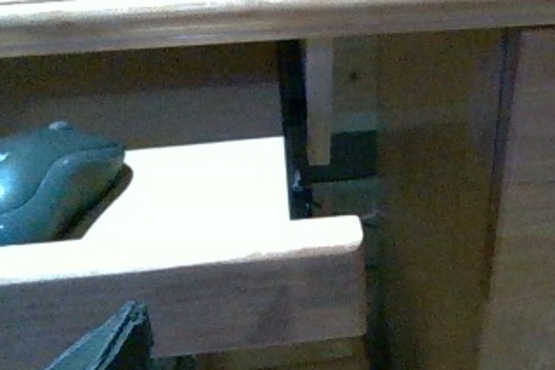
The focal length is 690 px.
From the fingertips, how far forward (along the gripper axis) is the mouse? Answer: About 15.1 centimeters
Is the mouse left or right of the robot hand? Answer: Left
